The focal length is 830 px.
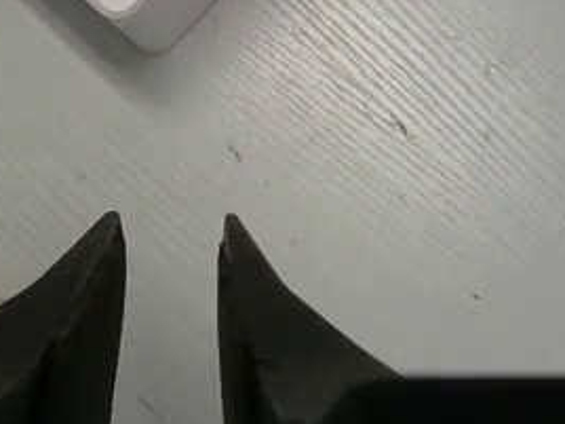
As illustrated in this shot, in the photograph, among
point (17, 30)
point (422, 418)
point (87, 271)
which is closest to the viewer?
point (422, 418)

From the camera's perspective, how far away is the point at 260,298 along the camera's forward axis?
0.106 m

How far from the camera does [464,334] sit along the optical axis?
12.07 inches

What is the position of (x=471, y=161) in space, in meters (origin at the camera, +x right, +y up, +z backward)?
(0.068, 0.019, -0.306)

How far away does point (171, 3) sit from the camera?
258 millimetres

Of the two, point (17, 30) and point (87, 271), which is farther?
point (17, 30)

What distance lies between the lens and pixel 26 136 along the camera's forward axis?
306mm

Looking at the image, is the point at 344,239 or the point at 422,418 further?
the point at 344,239

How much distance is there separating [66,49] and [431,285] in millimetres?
161

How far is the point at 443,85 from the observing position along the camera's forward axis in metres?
0.305

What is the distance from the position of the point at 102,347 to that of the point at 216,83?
18.8cm

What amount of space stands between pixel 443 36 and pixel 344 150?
5.5 cm

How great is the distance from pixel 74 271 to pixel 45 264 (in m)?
0.203

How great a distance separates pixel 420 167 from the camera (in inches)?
12.04

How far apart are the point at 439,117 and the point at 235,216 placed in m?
0.083

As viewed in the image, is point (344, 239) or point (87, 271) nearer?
point (87, 271)

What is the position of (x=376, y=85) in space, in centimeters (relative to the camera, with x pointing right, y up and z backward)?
(3.4, 4.7, -30.6)

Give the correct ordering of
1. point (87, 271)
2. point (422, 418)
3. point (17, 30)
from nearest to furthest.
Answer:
point (422, 418), point (87, 271), point (17, 30)

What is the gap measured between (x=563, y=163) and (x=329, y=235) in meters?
0.088

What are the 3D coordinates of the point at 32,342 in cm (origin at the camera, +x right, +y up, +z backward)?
(-2.7, -1.4, -8.8)

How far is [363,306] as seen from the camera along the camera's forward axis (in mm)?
307

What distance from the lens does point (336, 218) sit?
0.306m

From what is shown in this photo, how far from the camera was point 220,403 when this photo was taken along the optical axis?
0.308 meters
